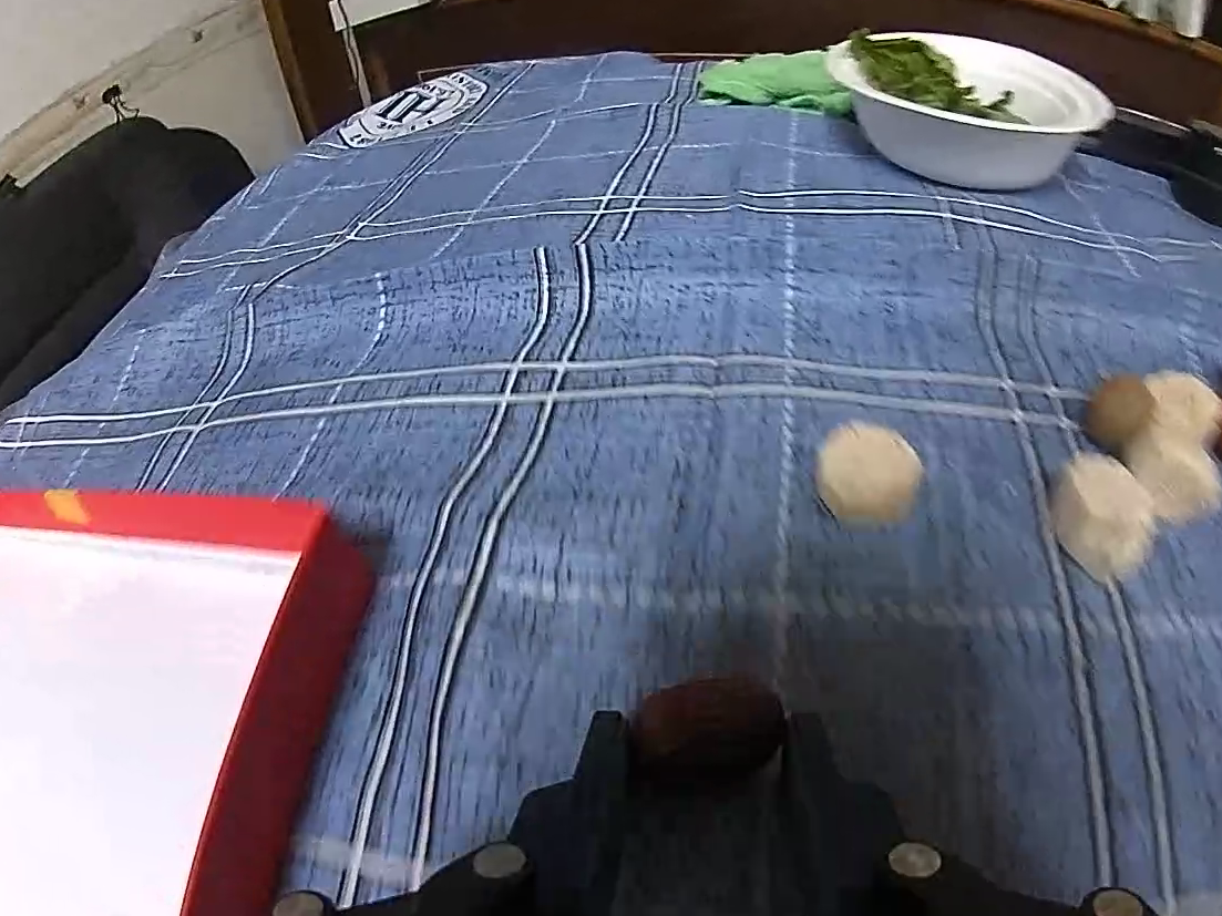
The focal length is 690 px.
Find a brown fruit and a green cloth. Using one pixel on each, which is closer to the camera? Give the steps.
Brown fruit: pixel (704, 733), depth ≈ 10.8 cm
Green cloth: pixel (771, 79), depth ≈ 35.0 cm
Depths: 10.8 < 35.0
Closer: brown fruit
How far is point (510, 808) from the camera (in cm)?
11.9
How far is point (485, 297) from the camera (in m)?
0.225
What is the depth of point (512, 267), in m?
0.236
